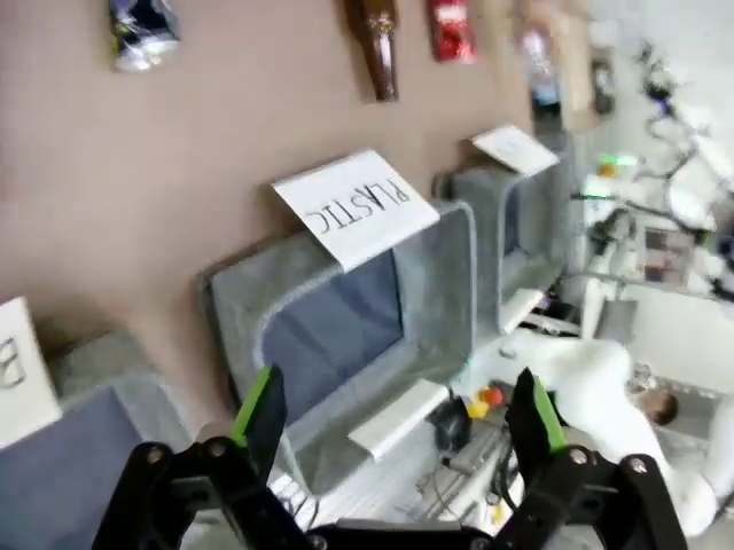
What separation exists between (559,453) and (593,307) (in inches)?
80.63

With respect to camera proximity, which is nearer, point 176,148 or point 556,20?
point 176,148

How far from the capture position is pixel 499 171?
0.543 metres

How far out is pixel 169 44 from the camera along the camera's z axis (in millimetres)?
236

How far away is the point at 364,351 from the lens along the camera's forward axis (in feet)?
1.640

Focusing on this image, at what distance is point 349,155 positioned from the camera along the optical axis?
1.421 ft

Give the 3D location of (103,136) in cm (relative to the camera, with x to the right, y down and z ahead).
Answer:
(-19.6, -10.8, 25.4)

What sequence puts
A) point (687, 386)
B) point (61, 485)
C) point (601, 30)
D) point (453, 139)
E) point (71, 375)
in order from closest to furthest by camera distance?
point (71, 375) < point (61, 485) < point (453, 139) < point (601, 30) < point (687, 386)

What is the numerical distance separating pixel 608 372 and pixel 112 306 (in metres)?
0.756

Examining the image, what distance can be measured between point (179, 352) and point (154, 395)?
105 mm

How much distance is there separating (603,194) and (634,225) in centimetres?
92.3

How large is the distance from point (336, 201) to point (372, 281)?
152mm

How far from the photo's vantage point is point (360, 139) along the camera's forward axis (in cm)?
44.1

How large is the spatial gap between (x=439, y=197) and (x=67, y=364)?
477 millimetres

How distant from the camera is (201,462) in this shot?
0.098 m

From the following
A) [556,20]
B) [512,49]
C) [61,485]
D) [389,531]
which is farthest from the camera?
[556,20]

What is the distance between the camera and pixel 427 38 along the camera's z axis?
488 mm

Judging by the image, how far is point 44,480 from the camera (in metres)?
0.241

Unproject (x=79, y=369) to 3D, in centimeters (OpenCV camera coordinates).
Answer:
(-19.3, 5.9, 22.8)

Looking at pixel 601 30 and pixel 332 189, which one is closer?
pixel 332 189

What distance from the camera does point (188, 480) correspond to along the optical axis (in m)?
0.092

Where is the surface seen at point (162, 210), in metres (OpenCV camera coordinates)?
(-0.163, -0.057, 0.301)

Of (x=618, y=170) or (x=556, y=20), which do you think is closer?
(x=556, y=20)
